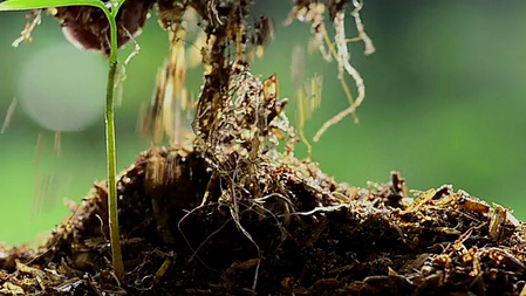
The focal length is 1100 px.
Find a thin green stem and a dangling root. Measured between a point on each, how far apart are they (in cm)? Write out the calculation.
Thin green stem: at (113, 156), depth ≈ 23.1 cm
Dangling root: at (342, 68), depth ≈ 29.2 cm
Gap in the image plane ≈ 5.7 cm
Depth gap = 29.2 − 23.1 = 6.1 cm
Straight-line distance = √(gap in the image plane² + depth gap²) = √(5.7² + 6.1²) = 8.3 cm
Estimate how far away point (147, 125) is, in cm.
28.7
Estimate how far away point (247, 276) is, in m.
0.242
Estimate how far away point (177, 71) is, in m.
0.292
